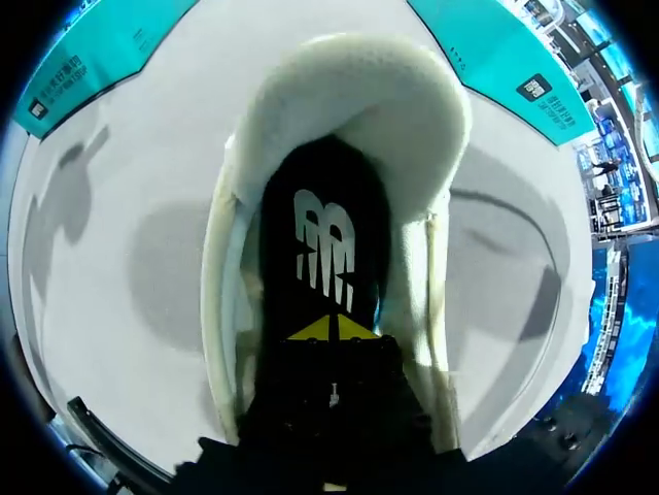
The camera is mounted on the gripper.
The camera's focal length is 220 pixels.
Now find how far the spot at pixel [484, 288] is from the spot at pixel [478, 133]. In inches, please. My estimate is 6.7in.
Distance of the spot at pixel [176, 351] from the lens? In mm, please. It's roughly 116mm from the lens.
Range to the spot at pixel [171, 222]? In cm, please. The spot at pixel [171, 222] sits about 12.6cm away.
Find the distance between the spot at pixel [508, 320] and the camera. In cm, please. It's roughly 17.1cm from the lens.
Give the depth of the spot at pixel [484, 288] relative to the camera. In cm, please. Roughly 16.7cm.
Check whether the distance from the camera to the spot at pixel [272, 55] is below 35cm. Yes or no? Yes.
